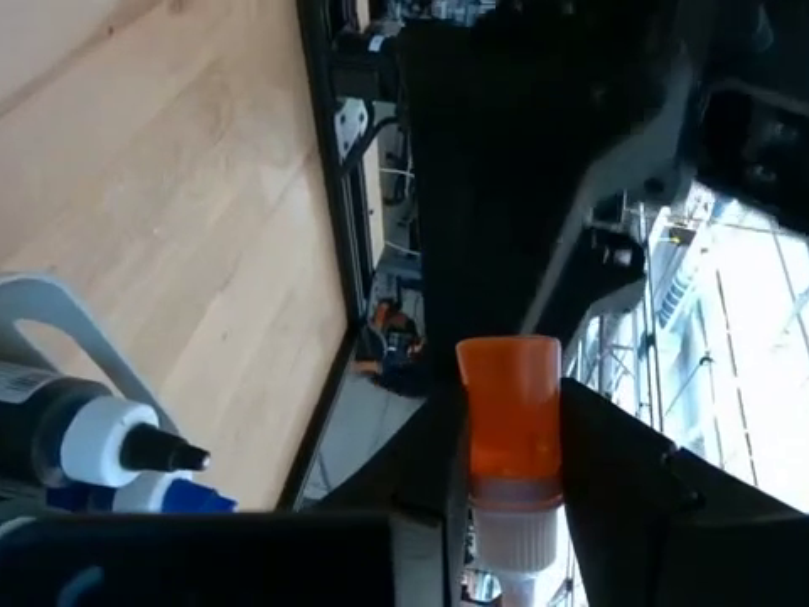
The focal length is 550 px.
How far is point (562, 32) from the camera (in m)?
0.101
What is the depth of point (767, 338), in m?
3.492
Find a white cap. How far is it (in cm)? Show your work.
Pixel: (105, 420)
Opposite edges: (97, 484), (118, 398)
Apparent span = sqrt((118 - 97)**2 + (484 - 398)**2) = 89 px
Physical span ~ 2.6 cm
Depth = focal length * physical span / apparent span = 550 * 2.6 / 89 = 16.1 cm
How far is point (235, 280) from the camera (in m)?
0.451
